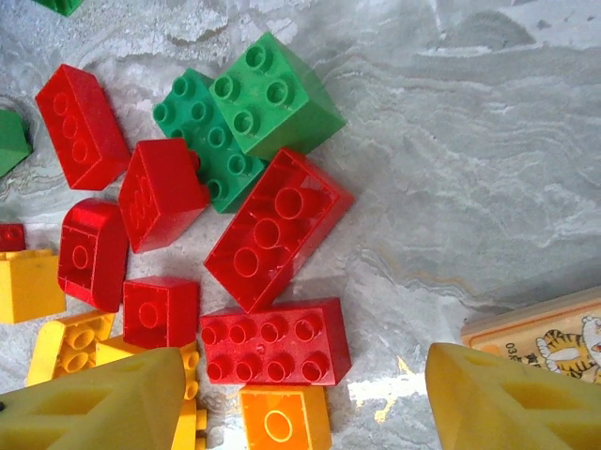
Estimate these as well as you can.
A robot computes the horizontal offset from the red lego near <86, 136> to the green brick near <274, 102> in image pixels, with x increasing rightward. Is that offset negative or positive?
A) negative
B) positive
B)
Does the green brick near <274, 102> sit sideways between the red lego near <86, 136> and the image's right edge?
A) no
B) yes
B)
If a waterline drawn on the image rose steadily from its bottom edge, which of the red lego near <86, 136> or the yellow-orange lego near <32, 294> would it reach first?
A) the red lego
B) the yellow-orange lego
B)
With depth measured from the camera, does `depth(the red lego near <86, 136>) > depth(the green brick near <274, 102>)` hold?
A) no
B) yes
B)
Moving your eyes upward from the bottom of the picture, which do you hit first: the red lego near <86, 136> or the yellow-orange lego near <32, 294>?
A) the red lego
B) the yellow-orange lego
B)
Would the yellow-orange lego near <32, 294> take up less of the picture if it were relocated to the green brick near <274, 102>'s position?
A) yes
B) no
B)
